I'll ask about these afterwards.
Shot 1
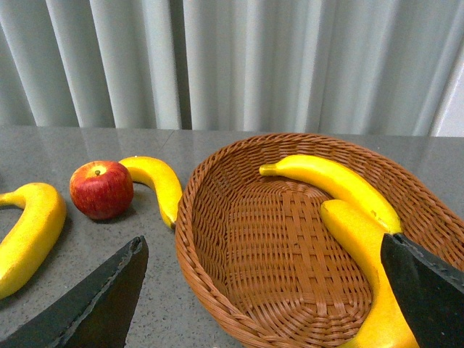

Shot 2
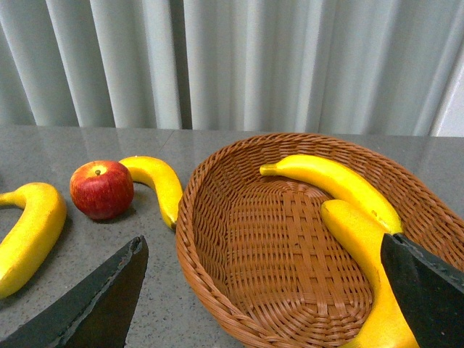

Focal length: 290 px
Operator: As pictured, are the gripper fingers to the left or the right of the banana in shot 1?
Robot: right
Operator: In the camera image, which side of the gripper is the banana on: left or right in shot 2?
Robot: left
